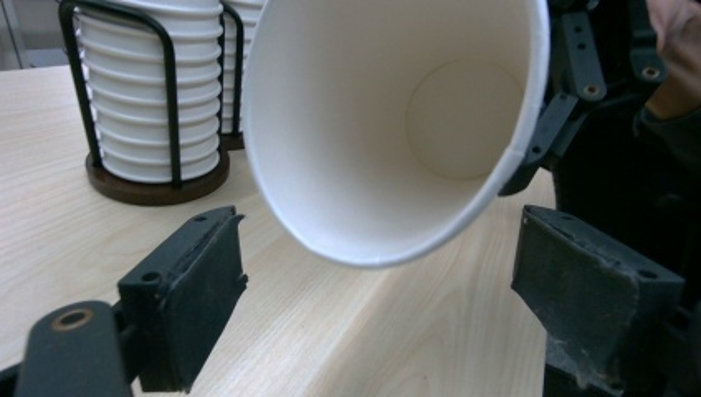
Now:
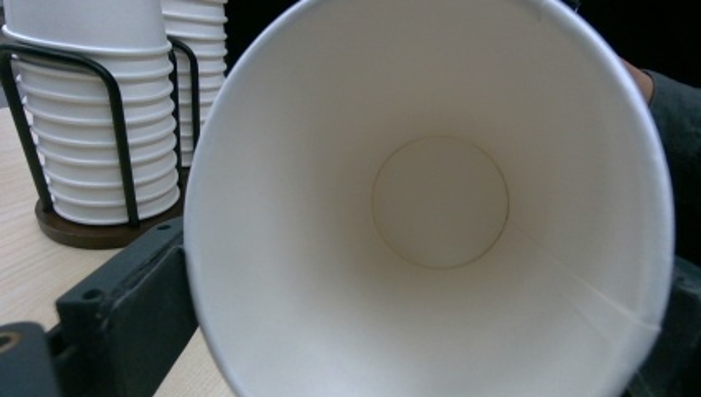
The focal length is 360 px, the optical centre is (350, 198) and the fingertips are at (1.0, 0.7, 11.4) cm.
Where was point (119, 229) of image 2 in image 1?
[163, 187]
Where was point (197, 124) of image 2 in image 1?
[238, 91]
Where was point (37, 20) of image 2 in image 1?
out of view
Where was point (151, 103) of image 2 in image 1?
[200, 65]
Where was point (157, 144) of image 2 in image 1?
[203, 107]
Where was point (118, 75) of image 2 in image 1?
[172, 33]
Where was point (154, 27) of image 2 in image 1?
out of view
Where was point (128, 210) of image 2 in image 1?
[172, 170]
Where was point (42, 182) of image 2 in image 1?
[92, 137]
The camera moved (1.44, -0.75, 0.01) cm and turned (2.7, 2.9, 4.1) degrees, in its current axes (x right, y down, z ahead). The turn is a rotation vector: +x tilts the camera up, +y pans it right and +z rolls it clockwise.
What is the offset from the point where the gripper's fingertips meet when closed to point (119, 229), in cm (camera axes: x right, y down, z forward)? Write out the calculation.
Match in image 1: (163, 187)
Lens distortion: small
Corrected for the turn = (163, 187) rotated by (-2.7, -2.9, -4.1) degrees = (139, 218)
Shift in x = 139 - 119 = 20 px
Pixels from centre = 139 - 350 = -211 px
Depth = (focal length * move right - pixels from centre * move ahead) / shift = (360 * 1.44 - (-211) * 0.01) / 20 = (518.4 - (-2.11)) / 20 = 520.51 / 20 = 26.0 cm
Right of the camera = (x - centre x) * depth / focal length = (119 - 350) * 26.0 / 360 = -16.7 cm
Down from the camera = (y - centre y) * depth / focal length = (229 - 198) * 26.0 / 360 = 2.2 cm
From the fingertips = (right, down, depth) - fingertips = (-16.7, 2.2, 26.0) - (1.0, 0.7, 11.4) = (-17.7, 1.5, 14.6) cm
Between the fingers? no
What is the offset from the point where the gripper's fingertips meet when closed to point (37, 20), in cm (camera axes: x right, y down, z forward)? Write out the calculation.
Match in image 1: out of view, so can't triangulate
Depth by eye ≈ 19.7 cm
Right of the camera ≈ -17.3 cm
Down from the camera ≈ -9.8 cm
From the fingertips = (right, down, depth) - fingertips = (-17.3, -9.8, 19.7) - (1.0, 0.7, 11.4) = (-18.3, -10.5, 8.3) cm
Between the fingers? no
